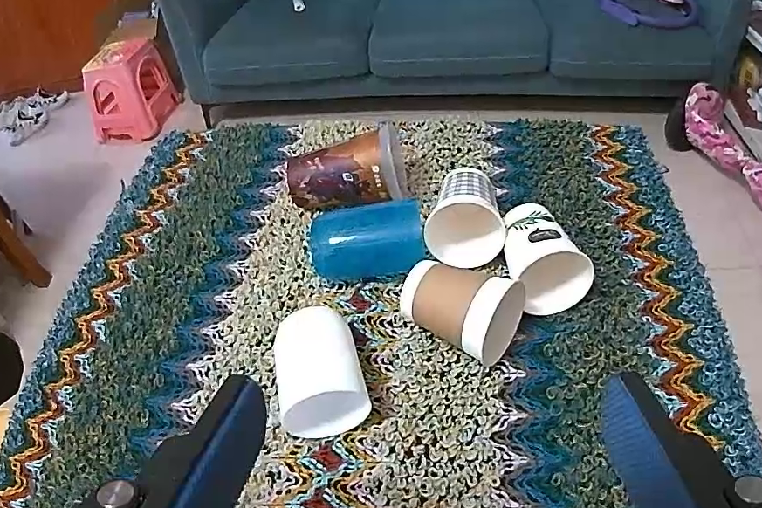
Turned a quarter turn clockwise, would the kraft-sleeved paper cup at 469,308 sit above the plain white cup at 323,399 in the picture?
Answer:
No
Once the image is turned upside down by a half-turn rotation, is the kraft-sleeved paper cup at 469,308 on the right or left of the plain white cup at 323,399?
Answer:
Left
